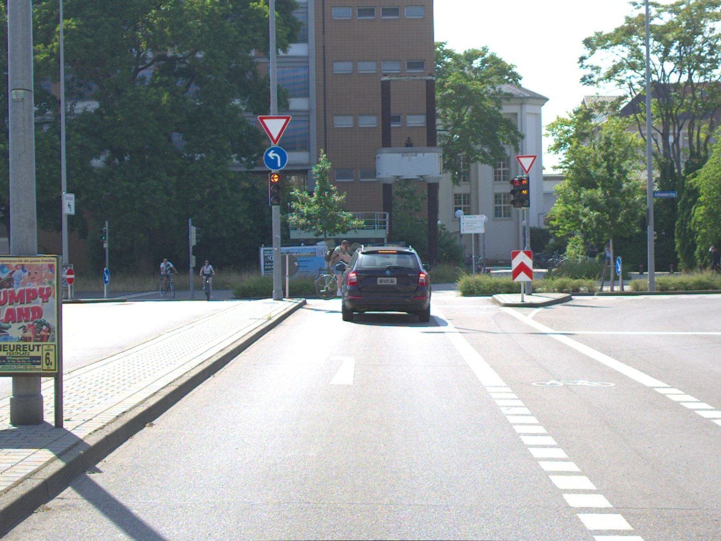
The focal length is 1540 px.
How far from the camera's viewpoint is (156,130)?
2975 inches

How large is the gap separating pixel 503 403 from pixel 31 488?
6931 millimetres

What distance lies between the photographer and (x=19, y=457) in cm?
993

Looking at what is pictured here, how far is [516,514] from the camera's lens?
8.81 meters

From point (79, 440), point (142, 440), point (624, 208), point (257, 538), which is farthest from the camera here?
point (624, 208)

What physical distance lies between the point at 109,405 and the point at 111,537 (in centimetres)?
510

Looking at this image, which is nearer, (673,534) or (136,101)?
(673,534)

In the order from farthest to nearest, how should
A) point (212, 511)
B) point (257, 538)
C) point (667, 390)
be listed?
1. point (667, 390)
2. point (212, 511)
3. point (257, 538)

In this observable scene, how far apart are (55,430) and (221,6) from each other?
67061 millimetres

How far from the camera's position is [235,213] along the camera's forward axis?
77.9m

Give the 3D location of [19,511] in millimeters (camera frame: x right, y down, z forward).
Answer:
(-1806, 1268, 8204)

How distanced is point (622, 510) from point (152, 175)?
6904 centimetres

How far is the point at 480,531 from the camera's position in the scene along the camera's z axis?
27.5 ft

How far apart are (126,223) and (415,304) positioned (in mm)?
48640

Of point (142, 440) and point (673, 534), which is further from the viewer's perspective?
point (142, 440)

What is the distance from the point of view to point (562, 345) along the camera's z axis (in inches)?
912

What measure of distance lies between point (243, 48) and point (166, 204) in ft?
30.2

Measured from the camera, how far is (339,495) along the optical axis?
9497mm

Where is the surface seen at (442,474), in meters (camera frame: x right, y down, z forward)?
(0.55, 1.36, 10.37)

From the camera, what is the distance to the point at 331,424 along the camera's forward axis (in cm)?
1295

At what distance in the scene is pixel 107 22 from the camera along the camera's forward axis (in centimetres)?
7541

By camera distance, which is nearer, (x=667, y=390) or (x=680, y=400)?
(x=680, y=400)

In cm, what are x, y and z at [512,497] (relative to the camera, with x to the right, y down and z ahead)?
(92, 137, 937)
